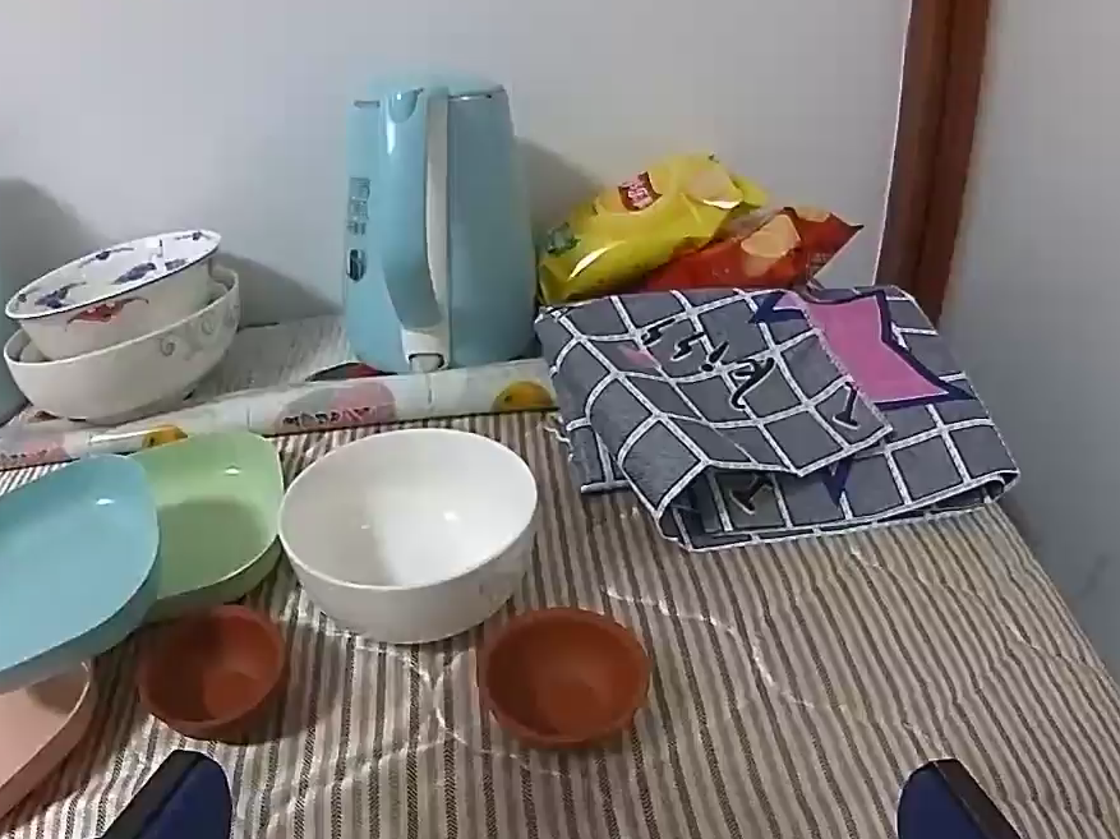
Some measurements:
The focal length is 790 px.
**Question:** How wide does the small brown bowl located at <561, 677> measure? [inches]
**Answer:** 2.8 inches

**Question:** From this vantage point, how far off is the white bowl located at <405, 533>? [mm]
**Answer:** 403 millimeters

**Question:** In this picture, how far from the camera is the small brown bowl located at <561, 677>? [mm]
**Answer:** 347 millimeters

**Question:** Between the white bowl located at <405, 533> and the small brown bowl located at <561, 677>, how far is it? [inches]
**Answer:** 4.6 inches

